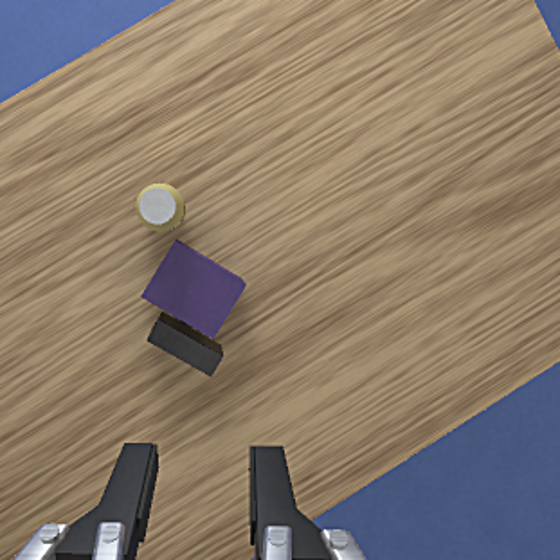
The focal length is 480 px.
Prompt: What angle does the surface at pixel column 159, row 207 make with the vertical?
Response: 90°

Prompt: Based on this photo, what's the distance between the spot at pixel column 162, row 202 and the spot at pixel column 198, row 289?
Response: 104 mm

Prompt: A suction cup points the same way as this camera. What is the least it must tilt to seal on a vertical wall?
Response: 78°

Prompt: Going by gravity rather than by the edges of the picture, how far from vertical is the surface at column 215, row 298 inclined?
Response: 90°

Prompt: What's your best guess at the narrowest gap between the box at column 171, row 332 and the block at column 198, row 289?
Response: 11 mm

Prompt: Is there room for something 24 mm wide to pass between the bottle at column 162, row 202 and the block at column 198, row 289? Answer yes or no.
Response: No

